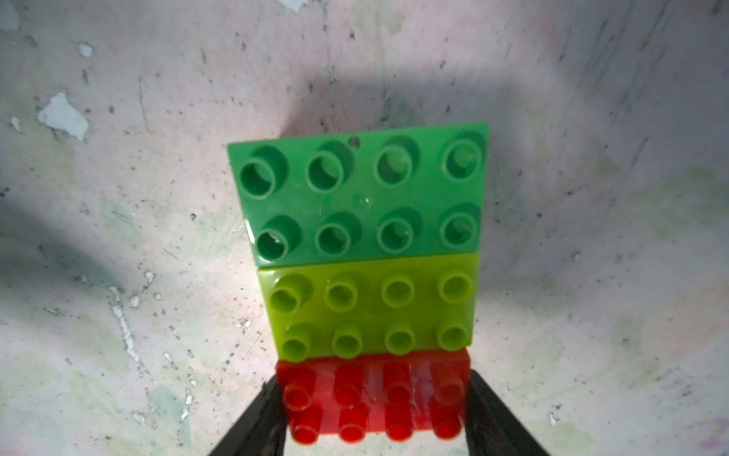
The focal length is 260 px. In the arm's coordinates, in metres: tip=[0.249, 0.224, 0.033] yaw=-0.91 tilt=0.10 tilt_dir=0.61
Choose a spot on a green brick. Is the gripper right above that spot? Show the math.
Green brick: at (365, 298)
Where the gripper would land: (369, 380)
Error right in the image: about -0.001 m
Error up in the image: about 0.041 m
Image right, in the arm's axes = (cos(yaw), sin(yaw)) = (cos(-0.91), sin(-0.91)) = (0.614, -0.790)
Image up, in the arm's axes = (-sin(yaw), cos(yaw)) = (0.790, 0.614)
Move = error right * image right + error up * image up = -0.001 * (0.614, -0.790) + 0.041 * (0.790, 0.614) = (0.032, 0.026) m
New position = tip + move = (0.249, 0.224) + (0.032, 0.026) = (0.281, 0.250) m
Length of the move = sqrt(0.032^2 + 0.026^2) = 0.041 m
Lined up (within 0.02 m)? 0.041 >= 0.02, so no
